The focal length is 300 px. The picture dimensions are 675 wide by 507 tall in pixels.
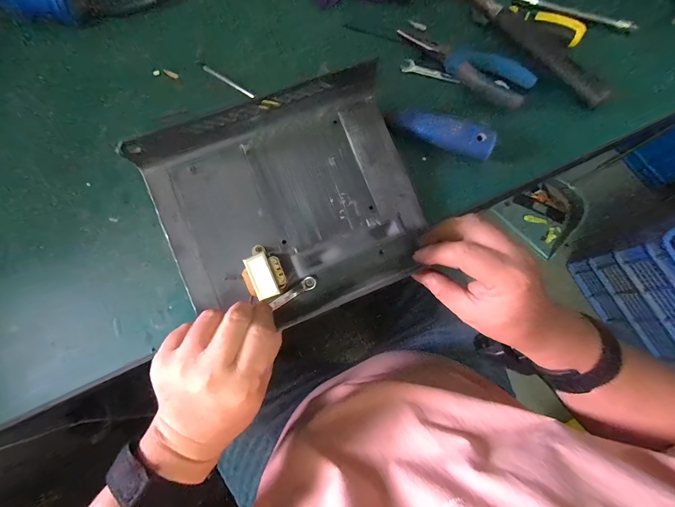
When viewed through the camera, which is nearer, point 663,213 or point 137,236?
point 137,236

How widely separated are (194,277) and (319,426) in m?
0.185

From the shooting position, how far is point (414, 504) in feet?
0.686

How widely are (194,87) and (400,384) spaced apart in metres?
0.398

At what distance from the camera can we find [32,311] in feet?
0.922

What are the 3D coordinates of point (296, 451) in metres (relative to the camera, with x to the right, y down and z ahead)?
(-0.039, 0.190, 0.284)

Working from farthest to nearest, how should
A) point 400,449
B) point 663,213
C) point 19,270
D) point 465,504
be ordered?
point 663,213, point 19,270, point 400,449, point 465,504

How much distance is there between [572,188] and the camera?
1.097 m

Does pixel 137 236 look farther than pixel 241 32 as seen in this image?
No

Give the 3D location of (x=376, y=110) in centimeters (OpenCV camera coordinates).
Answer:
(3.8, -13.9, 28.8)

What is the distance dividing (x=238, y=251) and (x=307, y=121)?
0.140m

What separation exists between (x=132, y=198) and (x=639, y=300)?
1.314 meters

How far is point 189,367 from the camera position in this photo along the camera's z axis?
0.636 feet

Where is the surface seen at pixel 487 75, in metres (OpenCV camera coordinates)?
(0.164, -0.194, 0.324)

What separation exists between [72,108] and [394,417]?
471 millimetres

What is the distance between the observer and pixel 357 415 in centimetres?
29.3

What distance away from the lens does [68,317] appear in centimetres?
27.8

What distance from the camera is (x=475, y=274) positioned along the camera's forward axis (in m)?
0.213

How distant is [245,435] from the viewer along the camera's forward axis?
458 millimetres

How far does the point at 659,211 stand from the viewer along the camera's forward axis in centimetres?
101.3

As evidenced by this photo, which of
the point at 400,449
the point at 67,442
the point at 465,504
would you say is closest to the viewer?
the point at 465,504

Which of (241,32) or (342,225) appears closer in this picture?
(342,225)

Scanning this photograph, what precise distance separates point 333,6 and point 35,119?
35.8cm
